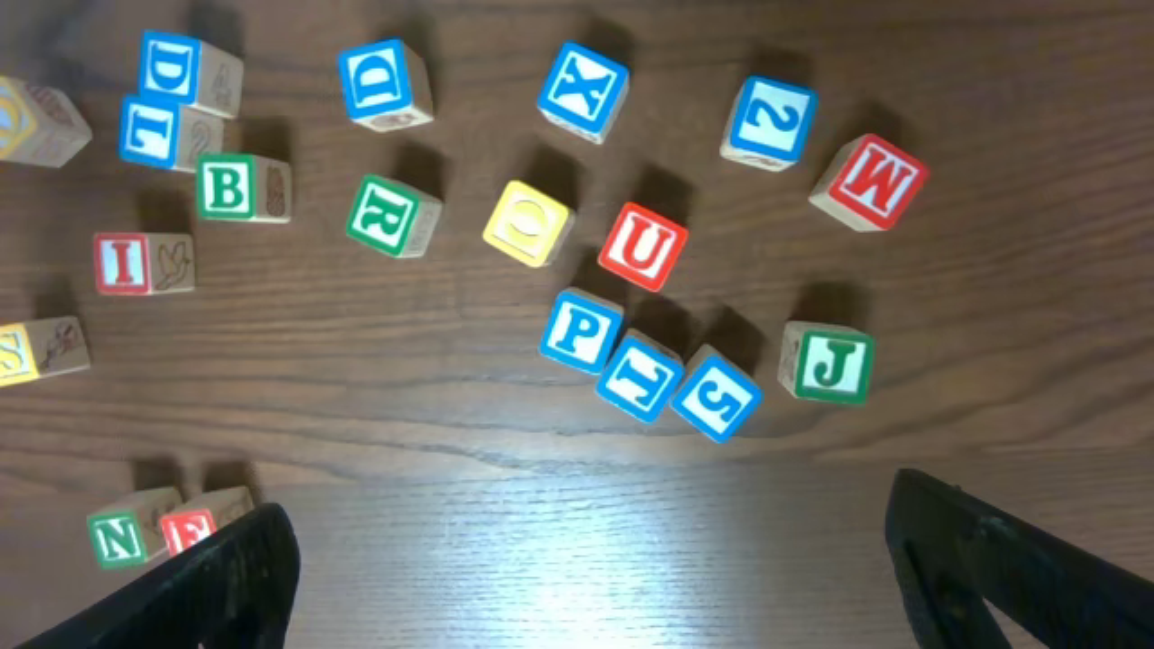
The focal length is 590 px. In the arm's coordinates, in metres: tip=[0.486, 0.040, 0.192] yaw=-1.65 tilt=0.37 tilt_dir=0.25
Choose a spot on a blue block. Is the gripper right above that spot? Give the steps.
Blue block: pixel (639, 381)
Where the gripper would land: (619, 371)
Gap right in the image ≈ 0.009 m
Gap up in the image ≈ -0.004 m
Image right, in the arm's axes = (cos(yaw), sin(yaw)) = (cos(-1.65), sin(-1.65)) = (-0.079, -0.997)
Image up, in the arm's axes = (-sin(yaw), cos(yaw)) = (0.997, -0.079)
Move = gap right * image right + gap up * image up = 0.009 * (-0.079, -0.997) + (-0.004) * (0.997, -0.079) = (-0.005, -0.009) m
Goal = tip + move = (0.486, 0.040) + (-0.005, -0.009) = (0.481, 0.031) m
Length of the move = sqrt((-0.005)^2 + (-0.009)^2) = 0.010 m
Lined up (within 0.02 m)? 0.010 < 0.02, so yes
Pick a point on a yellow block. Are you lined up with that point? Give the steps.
Yellow block: pixel (531, 222)
Where the gripper would land: (619, 371)
Gap right in the image ≈ -0.039 m
Gap up in the image ≈ 0.066 m
Image right, in the arm's axes = (cos(yaw), sin(yaw)) = (cos(-1.65), sin(-1.65)) = (-0.079, -0.997)
Image up, in the arm's axes = (-sin(yaw), cos(yaw)) = (0.997, -0.079)
Move = gap right * image right + gap up * image up = -0.039 * (-0.079, -0.997) + 0.066 * (0.997, -0.079) = (0.069, 0.034) m
Goal = tip + move = (0.486, 0.040) + (0.069, 0.034) = (0.555, 0.074) m
Length of the move = sqrt(0.069^2 + 0.034^2) = 0.077 m
Lined up (within 0.02 m)? 0.077 >= 0.02, so no
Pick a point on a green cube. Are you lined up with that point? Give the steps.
Green cube: pixel (393, 215)
Where the gripper would land: (619, 371)
Gap right in the image ≈ -0.103 m
Gap up in the image ≈ 0.069 m
Image right, in the arm's axes = (cos(yaw), sin(yaw)) = (cos(-1.65), sin(-1.65)) = (-0.079, -0.997)
Image up, in the arm's axes = (-sin(yaw), cos(yaw)) = (0.997, -0.079)
Move = gap right * image right + gap up * image up = -0.103 * (-0.079, -0.997) + 0.069 * (0.997, -0.079) = (0.077, 0.097) m
Goal = tip + move = (0.486, 0.040) + (0.077, 0.097) = (0.563, 0.137) m
Length of the move = sqrt(0.077^2 + 0.097^2) = 0.124 m
Lined up (within 0.02 m)? 0.124 >= 0.02, so no
